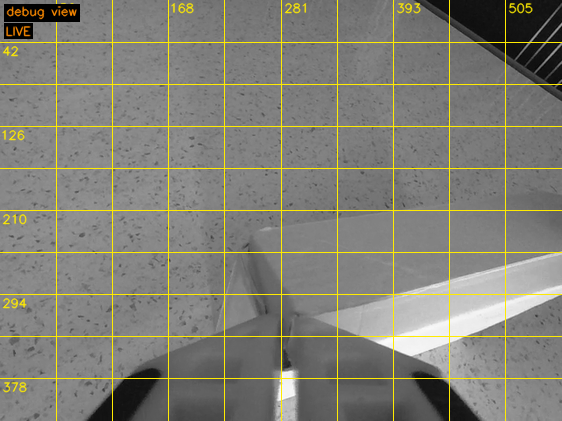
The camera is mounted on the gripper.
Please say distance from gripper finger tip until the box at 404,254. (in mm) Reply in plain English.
About 46 millimetres.
